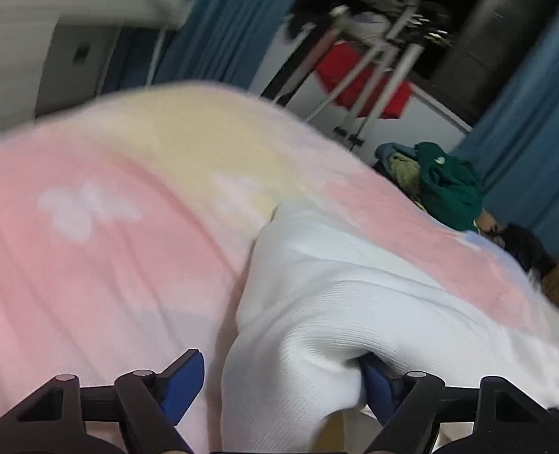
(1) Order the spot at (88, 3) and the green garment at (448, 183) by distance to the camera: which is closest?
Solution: the spot at (88, 3)
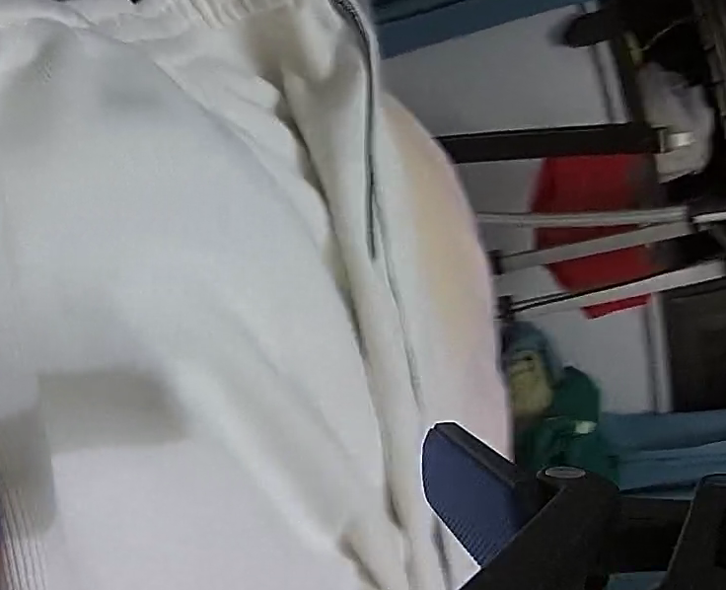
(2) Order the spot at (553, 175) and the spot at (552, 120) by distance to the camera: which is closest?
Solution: the spot at (553, 175)
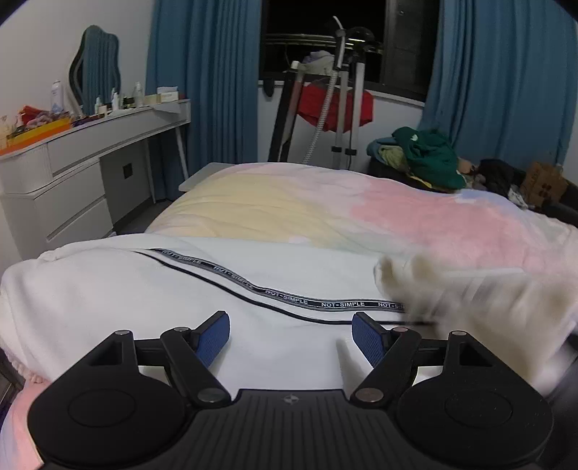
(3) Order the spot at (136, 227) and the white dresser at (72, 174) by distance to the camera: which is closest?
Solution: the white dresser at (72, 174)
